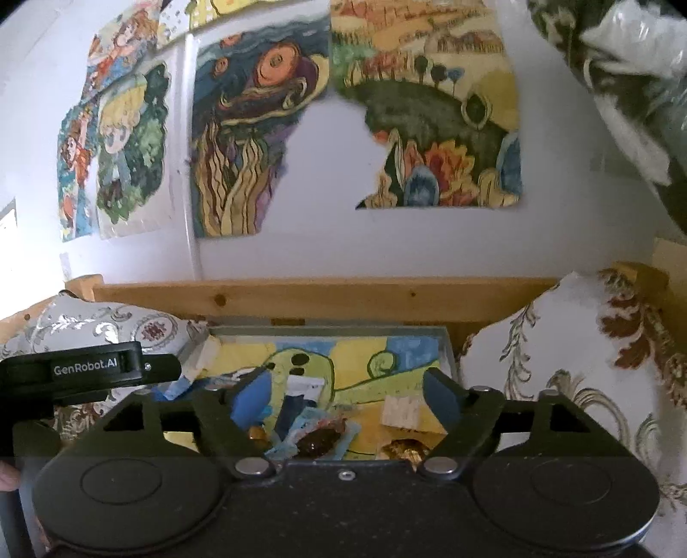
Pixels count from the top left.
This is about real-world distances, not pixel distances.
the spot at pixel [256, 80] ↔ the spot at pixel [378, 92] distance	20 centimetres.
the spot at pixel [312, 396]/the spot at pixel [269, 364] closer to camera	The spot at pixel [312, 396].
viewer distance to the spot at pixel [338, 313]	43 centimetres.
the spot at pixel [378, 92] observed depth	39 centimetres.
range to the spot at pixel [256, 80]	42 centimetres.
